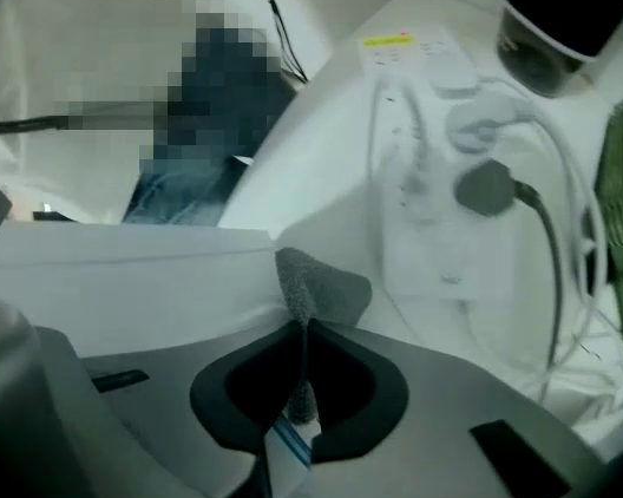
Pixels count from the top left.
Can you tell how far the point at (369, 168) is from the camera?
About 123 millimetres
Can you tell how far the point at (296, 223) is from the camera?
About 173 millimetres
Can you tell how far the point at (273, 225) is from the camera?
About 192 millimetres
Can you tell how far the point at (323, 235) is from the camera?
About 157 millimetres
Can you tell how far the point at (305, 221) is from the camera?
About 166 millimetres
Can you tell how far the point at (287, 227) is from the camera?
About 181 millimetres
